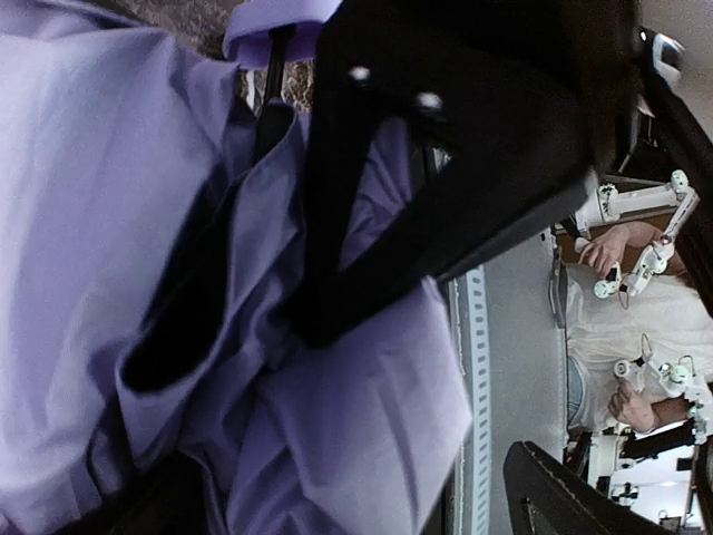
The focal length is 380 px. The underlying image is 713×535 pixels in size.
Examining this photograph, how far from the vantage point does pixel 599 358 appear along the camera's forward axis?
72.1 cm

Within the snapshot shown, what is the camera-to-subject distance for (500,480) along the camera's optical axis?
311 millimetres

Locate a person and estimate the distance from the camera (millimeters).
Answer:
(624, 323), 709 millimeters

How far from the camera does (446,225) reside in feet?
0.212

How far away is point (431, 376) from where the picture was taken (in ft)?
0.236

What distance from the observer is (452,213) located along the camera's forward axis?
0.208 ft

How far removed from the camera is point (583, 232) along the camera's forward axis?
0.821 meters

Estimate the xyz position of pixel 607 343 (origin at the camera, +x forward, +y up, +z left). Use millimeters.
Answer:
(716, -169, -589)

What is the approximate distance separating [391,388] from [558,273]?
609 millimetres

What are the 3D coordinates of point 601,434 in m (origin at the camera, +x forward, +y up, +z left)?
(0.721, -0.397, -0.611)

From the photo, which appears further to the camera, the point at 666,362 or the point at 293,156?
the point at 666,362

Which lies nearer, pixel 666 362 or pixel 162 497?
pixel 162 497

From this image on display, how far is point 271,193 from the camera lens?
84 mm

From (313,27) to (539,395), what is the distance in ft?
1.585

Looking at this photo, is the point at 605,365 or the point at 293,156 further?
the point at 605,365

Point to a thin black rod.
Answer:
(270, 90)

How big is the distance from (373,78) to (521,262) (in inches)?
16.46

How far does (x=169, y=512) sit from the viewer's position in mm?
74

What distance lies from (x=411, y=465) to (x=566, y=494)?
35 millimetres
